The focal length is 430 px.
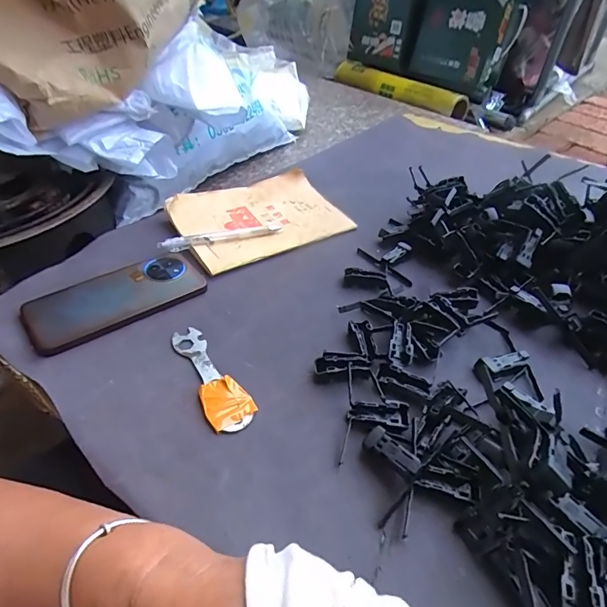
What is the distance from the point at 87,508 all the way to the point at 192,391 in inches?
4.72

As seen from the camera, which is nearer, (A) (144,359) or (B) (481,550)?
(B) (481,550)

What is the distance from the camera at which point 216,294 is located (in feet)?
1.514

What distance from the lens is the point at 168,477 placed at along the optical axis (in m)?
0.310

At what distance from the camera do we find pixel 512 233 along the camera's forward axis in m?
0.493

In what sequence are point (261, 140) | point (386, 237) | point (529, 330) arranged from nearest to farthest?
point (529, 330) → point (386, 237) → point (261, 140)

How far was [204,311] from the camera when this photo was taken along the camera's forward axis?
439 mm

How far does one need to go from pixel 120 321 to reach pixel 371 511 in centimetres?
28.2

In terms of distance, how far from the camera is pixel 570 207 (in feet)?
1.583

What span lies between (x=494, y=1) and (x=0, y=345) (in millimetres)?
1236

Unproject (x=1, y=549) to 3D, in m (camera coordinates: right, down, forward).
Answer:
(-0.171, 0.139, 0.243)

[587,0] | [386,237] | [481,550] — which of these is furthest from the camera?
[587,0]

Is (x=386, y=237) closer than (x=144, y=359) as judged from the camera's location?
No

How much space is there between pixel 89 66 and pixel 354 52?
3.202 feet

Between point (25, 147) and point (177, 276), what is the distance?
205 mm

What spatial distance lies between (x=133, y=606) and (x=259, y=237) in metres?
0.399

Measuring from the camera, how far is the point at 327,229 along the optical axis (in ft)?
1.843

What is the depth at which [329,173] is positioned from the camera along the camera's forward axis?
659 millimetres

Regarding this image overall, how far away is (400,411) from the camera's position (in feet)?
1.150

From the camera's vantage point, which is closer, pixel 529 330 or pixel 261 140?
pixel 529 330

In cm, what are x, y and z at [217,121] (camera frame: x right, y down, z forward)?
(-13.0, -27.5, 65.0)

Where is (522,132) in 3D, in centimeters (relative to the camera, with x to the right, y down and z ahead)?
(58.4, -45.6, 114.3)

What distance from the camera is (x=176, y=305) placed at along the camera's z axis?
0.444m
